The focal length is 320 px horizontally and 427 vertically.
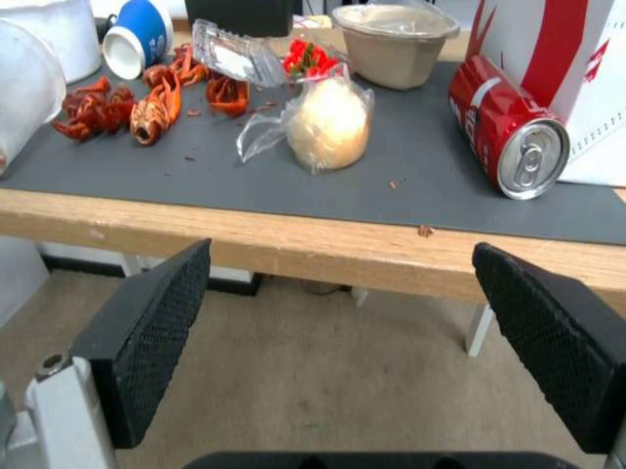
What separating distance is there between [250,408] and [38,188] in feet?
2.681

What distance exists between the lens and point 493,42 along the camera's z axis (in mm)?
372

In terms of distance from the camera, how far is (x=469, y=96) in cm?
31.5

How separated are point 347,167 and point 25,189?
302 mm

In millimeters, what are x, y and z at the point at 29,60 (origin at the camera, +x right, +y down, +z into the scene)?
(-308, -142, 341)

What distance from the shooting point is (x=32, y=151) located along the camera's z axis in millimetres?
342

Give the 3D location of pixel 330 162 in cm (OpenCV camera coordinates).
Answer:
(1.5, -5.1, 29.9)

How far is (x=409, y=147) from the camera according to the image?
336 millimetres

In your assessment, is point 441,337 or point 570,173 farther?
point 441,337

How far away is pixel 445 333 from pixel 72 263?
5.165 ft

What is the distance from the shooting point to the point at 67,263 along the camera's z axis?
1396 millimetres

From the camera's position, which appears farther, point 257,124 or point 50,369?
point 257,124

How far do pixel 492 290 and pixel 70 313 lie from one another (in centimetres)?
156.4

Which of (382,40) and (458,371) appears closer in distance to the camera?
(382,40)

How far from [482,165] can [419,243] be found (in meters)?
0.125

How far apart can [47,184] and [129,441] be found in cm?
31.4

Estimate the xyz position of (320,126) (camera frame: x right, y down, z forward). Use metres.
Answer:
(0.006, -0.074, 0.291)

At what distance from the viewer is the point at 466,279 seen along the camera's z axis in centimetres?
21.8

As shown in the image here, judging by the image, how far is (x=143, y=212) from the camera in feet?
0.881

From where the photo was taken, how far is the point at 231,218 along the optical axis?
0.260 meters

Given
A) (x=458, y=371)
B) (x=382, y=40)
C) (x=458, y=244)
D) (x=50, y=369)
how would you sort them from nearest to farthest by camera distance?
(x=50, y=369) → (x=458, y=244) → (x=382, y=40) → (x=458, y=371)

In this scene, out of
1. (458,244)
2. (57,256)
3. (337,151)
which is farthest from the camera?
(57,256)

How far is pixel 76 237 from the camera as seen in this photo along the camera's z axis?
0.269 m
